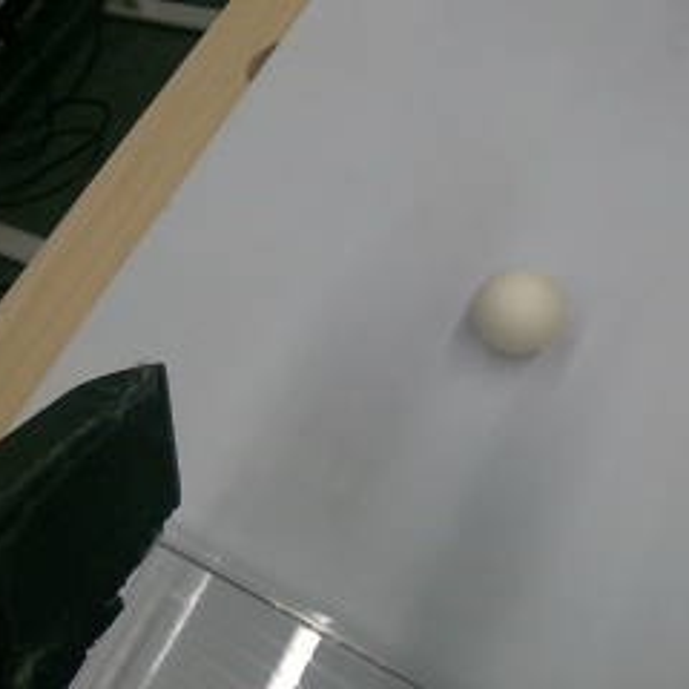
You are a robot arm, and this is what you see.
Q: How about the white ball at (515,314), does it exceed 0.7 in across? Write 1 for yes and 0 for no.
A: 1
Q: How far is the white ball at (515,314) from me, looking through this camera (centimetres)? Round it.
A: 27 cm from the camera.
